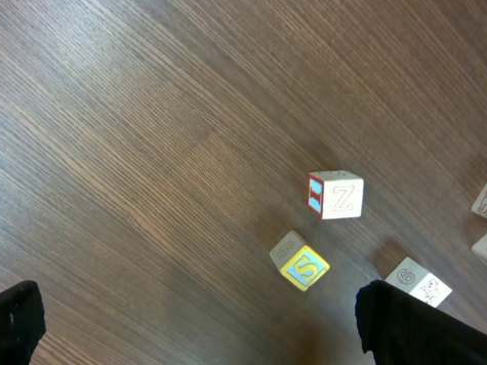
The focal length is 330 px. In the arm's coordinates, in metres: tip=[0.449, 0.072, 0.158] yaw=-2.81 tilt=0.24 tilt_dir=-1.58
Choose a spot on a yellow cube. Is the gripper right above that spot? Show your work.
Yellow cube: pixel (301, 266)
Spot straight below the gripper: (186, 175)
Gap right in the picture ≈ 0.087 m
Gap up in the picture ≈ -0.065 m
Picture right, in the arm's axes = (cos(yaw), sin(yaw)) = (cos(-2.81), sin(-2.81)) = (-0.946, -0.326)
Picture up, in the arm's axes = (-sin(yaw), cos(yaw)) = (0.326, -0.946)
Move = gap right × picture right + gap up × picture up = 0.087 × (-0.946, -0.326) + (-0.065) × (0.326, -0.946) = (-0.103, 0.033) m
New position = tip + move = (0.449, 0.072) + (-0.103, 0.033) = (0.346, 0.105) m
Length of the move = √((-0.103)² + 0.033²) = 0.108 m
Lined up (within 0.02 m)? 0.108 ≥ 0.02, so no
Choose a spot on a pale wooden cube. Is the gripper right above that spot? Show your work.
Pale wooden cube: pixel (411, 278)
Spot straight below the gripper: (186, 175)
Gap right in the picture ≈ 0.186 m
Gap up in the picture ≈ -0.085 m
Picture right, in the arm's axes = (cos(yaw), sin(yaw)) = (cos(-2.81), sin(-2.81)) = (-0.946, -0.326)
Picture up, in the arm's axes = (-sin(yaw), cos(yaw)) = (0.326, -0.946)
Move = gap right × picture right + gap up × picture up = 0.186 × (-0.946, -0.326) + (-0.085) × (0.326, -0.946) = (-0.204, 0.020) m
New position = tip + move = (0.449, 0.072) + (-0.204, 0.020) = (0.245, 0.092) m
Length of the move = √((-0.204)² + 0.020²) = 0.205 m
Lined up (within 0.02 m)? 0.205 ≥ 0.02, so no
